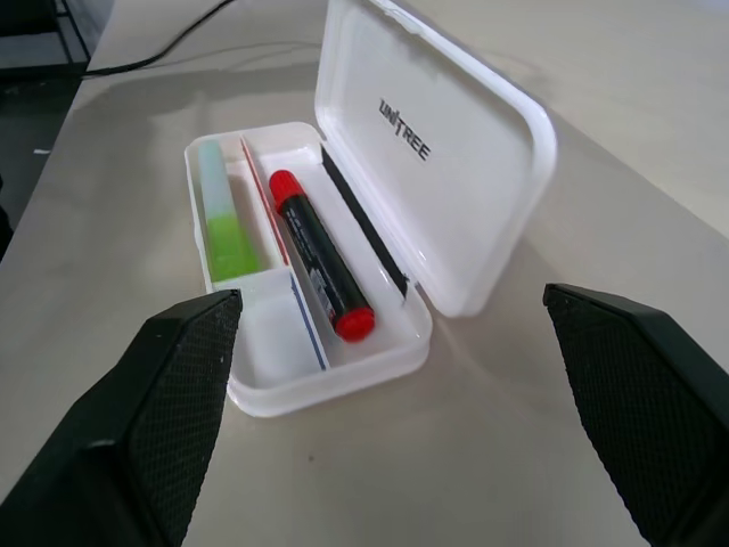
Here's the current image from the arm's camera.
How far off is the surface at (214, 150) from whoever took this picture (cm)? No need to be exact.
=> Approx. 24 centimetres.
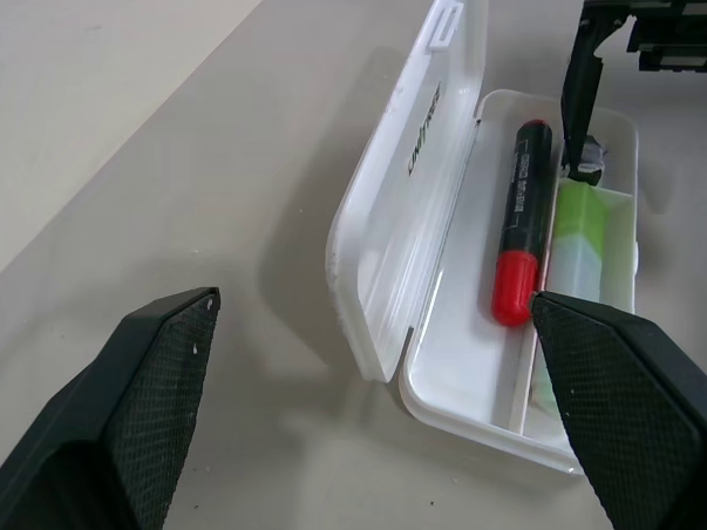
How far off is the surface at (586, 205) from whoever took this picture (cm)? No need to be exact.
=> Approx. 22 centimetres.
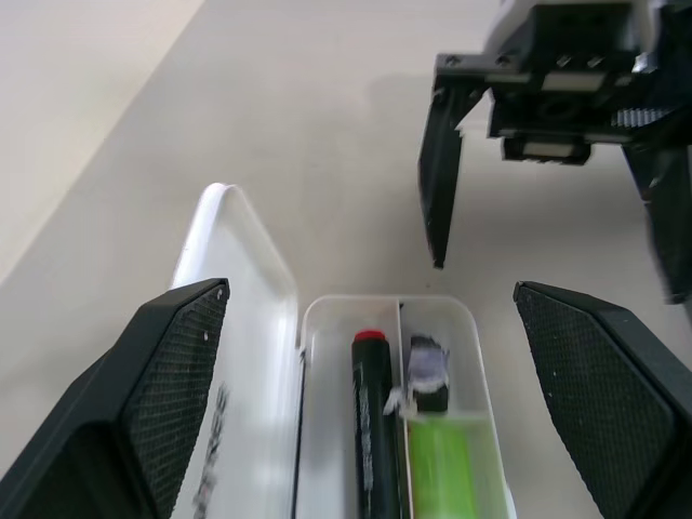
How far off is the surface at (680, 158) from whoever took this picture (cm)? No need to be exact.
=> Approx. 17 centimetres.
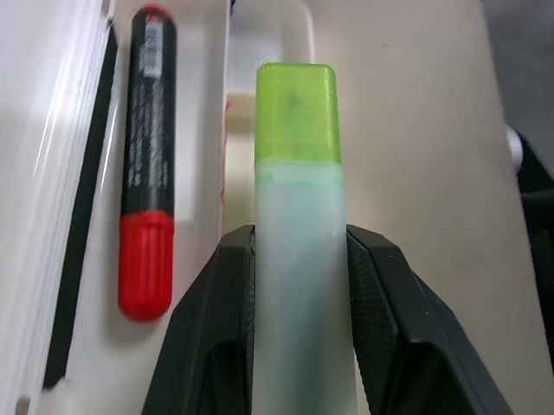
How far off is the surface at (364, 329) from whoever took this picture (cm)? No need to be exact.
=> Approx. 7 centimetres.
